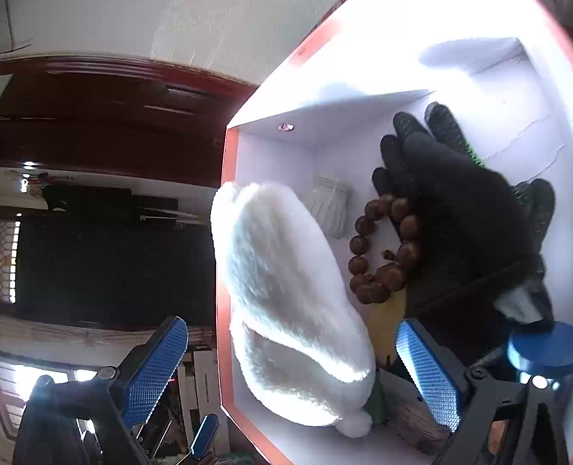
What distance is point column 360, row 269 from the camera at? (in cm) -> 20.9 centimeters
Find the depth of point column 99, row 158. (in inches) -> 45.0 inches
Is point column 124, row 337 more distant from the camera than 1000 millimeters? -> yes
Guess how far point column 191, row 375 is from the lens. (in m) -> 1.633 meters
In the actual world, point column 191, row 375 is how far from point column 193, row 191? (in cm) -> 133.5 centimeters
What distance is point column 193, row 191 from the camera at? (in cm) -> 158.5 centimeters
